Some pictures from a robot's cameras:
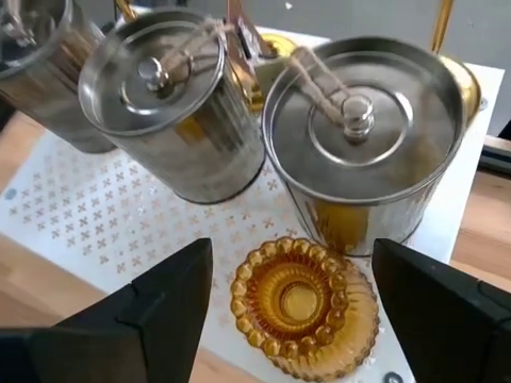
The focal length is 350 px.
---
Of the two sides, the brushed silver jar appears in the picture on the right.
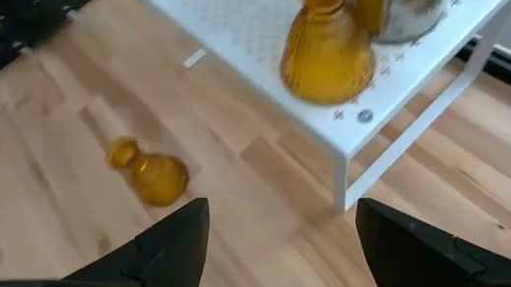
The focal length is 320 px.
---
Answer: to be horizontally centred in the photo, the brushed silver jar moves left.
